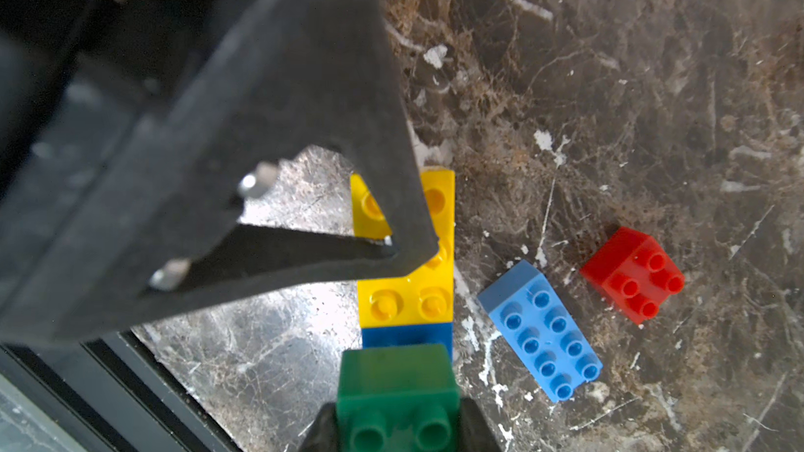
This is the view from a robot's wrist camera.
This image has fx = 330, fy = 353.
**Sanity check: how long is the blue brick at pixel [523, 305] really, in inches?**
Somewhere around 2.6 inches.

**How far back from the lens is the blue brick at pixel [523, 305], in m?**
Depth: 0.159 meters.

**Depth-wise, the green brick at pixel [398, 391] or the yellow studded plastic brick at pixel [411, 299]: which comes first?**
The green brick is nearer the lens.

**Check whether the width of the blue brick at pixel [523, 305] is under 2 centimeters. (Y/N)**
N

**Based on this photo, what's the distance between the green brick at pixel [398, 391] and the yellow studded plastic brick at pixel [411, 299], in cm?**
Best guess: 2.9 centimeters.

